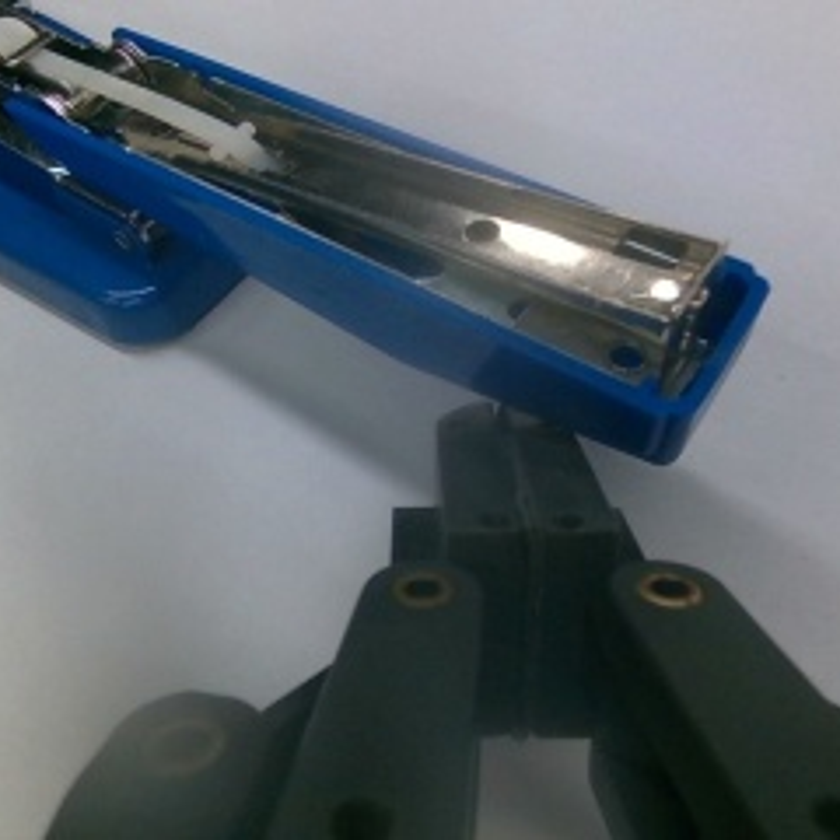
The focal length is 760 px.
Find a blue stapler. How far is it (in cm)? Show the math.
Pixel: (117, 169)
Edge pixels: (177, 332), (267, 82)
Span in the image = √((267 - 177)² + (332 - 82)²) = 266 px
Real span ≈ 4.3 cm
Depth = focal length · real span / span in the image = 760 · 4.3 / 266 = 12.3 cm
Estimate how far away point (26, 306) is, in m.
0.138
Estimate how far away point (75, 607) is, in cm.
10.8
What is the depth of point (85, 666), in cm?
10.4
